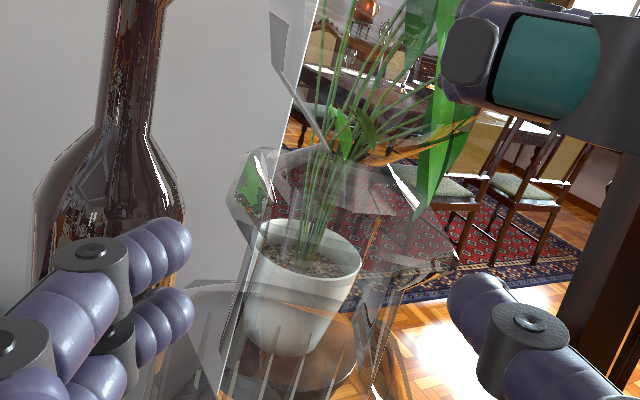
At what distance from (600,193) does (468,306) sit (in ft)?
17.32

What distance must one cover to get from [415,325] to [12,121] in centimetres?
197.5

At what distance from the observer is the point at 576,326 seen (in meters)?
0.24

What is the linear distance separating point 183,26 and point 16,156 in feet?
0.46

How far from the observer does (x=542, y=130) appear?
3159 millimetres

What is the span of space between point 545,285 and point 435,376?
4.529ft

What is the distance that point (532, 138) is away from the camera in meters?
3.06

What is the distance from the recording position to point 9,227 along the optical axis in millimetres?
336

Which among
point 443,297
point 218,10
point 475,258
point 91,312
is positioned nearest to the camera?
point 91,312

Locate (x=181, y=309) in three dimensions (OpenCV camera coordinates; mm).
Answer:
(-26, 21, 91)

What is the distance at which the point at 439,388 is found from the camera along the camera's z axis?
175.9 cm

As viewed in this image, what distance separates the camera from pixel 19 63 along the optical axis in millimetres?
295

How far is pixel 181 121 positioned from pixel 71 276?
311 millimetres

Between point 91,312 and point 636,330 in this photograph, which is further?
point 636,330

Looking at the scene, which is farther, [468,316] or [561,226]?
[561,226]

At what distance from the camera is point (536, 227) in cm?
380.5

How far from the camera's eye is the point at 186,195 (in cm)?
39.3

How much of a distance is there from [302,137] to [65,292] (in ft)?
10.40

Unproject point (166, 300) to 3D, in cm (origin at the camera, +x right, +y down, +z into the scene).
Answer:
(-2.9, 1.9, 9.0)

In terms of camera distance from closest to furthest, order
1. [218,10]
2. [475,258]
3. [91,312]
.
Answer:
[91,312] < [218,10] < [475,258]

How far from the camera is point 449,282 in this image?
2.54 metres

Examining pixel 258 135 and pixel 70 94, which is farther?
pixel 258 135

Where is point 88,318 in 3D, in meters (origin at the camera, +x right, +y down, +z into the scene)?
(-0.031, 0.016, 0.064)
